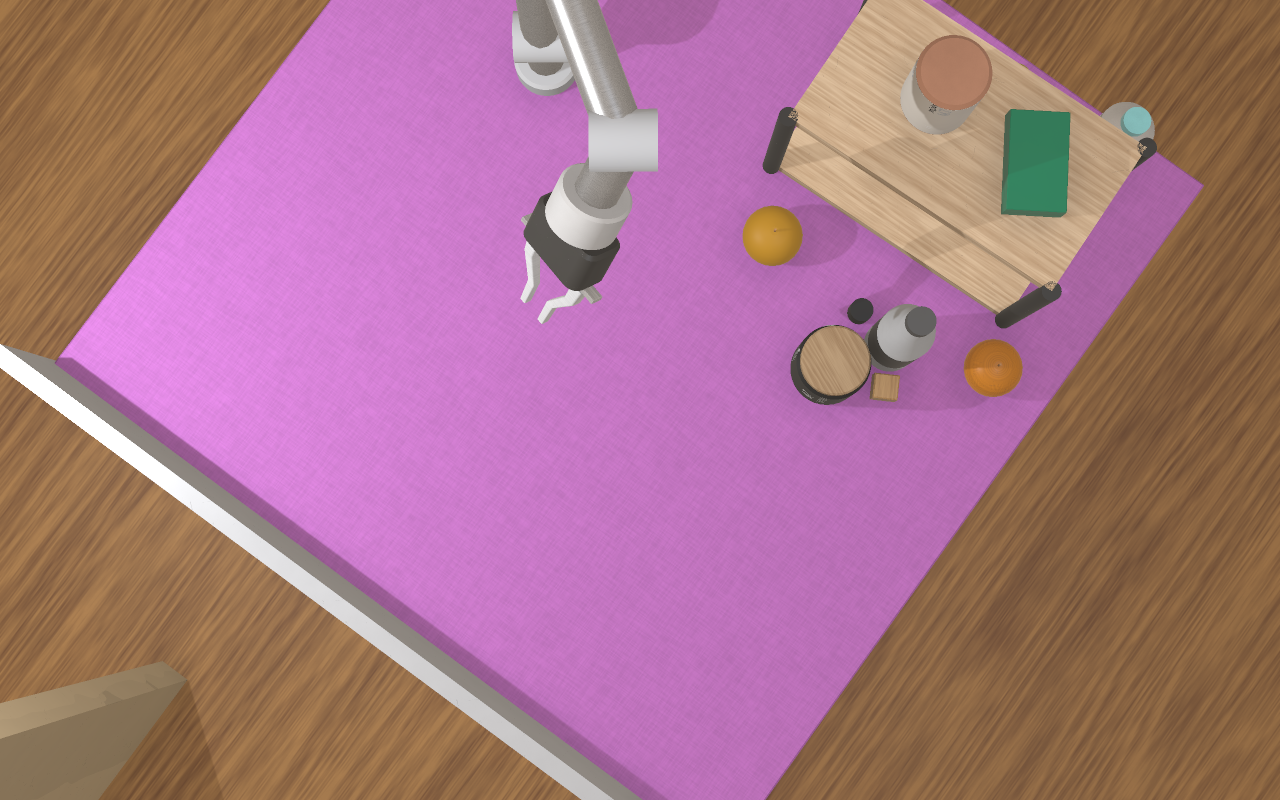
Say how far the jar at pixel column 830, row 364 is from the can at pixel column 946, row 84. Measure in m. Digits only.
0.36
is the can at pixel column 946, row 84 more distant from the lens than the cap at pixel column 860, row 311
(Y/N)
N
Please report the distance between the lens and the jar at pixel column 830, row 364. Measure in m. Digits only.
1.88
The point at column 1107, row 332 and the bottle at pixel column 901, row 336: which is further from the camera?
point at column 1107, row 332
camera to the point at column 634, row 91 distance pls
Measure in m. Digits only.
2.01
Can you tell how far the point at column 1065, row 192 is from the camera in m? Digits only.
1.74
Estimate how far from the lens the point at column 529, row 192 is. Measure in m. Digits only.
2.00
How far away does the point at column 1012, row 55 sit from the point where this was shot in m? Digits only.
2.02
